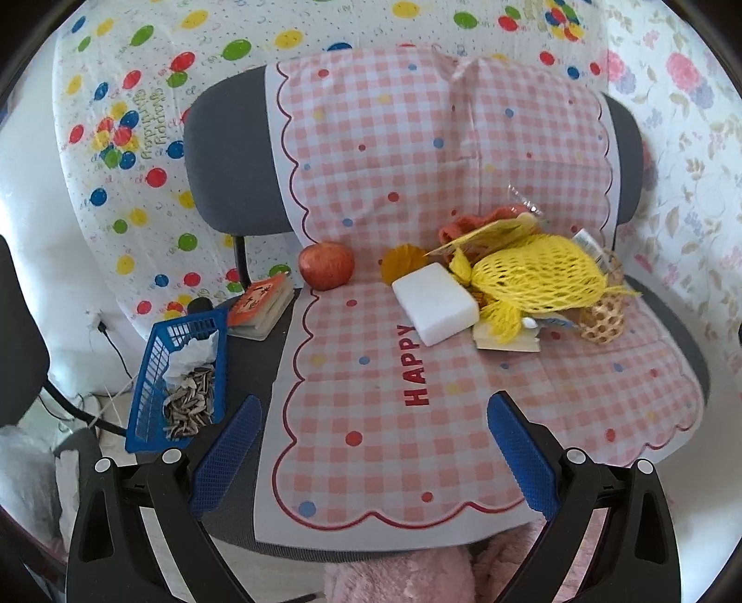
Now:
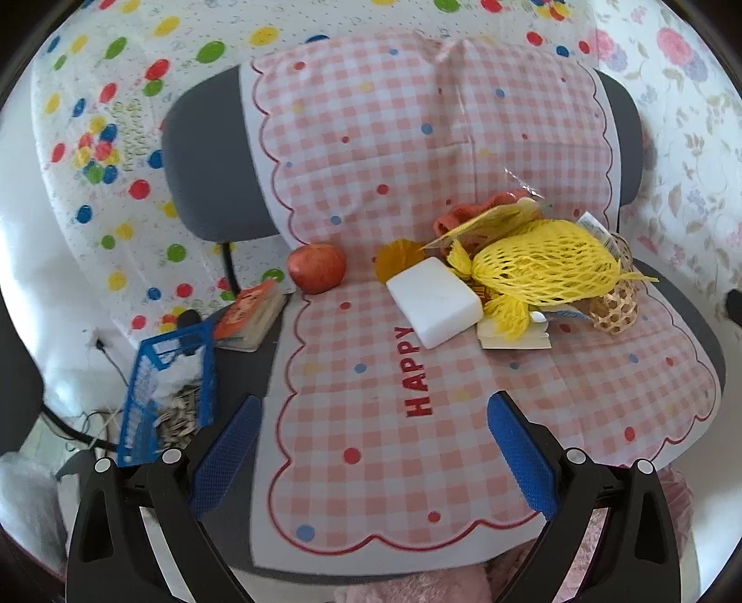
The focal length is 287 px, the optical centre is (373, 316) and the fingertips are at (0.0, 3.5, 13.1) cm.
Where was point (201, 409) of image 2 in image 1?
[212, 390]
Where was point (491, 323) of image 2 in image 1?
[486, 326]
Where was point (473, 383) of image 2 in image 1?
[466, 379]
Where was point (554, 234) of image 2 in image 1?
[549, 248]
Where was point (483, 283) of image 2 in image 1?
[481, 289]
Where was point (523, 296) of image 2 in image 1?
[516, 302]
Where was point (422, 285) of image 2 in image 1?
[424, 288]
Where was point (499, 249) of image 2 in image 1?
[498, 259]
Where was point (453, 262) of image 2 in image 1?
[455, 269]
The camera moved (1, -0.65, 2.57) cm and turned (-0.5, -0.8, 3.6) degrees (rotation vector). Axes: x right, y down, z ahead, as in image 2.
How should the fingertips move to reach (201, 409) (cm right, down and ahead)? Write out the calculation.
In image 1: (212, 390)
Lens distortion: too large to triangulate
Depth by eye ≈ 20.0 cm
Right of the camera ≈ -14.5 cm
Down from the camera ≈ 7.8 cm
From the fingertips = (right, down, depth) − fingertips = (-14.5, 7.8, 20.0) − (0.0, 3.5, 13.1) = (-14.5, 4.3, 6.9) cm
If I closed now, would that point be between the fingertips? no
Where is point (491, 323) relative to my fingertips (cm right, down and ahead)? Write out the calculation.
In image 1: (486, 326)
Lens distortion: small
Without the rotation = (486, 326) rotated by (0.5, 0.8, -3.6) degrees = (491, 316)
Shift in y = 316 − 323 = -7 px, too small to triangulate
Depth by eye ≈ 27.3 cm
Right of the camera ≈ 12.0 cm
Down from the camera ≈ 0.7 cm
From the fingertips = (right, down, depth) − fingertips = (12.0, 0.7, 27.3) − (0.0, 3.5, 13.1) = (12.0, -2.8, 14.2) cm
If I closed now, would that point be between the fingertips? no
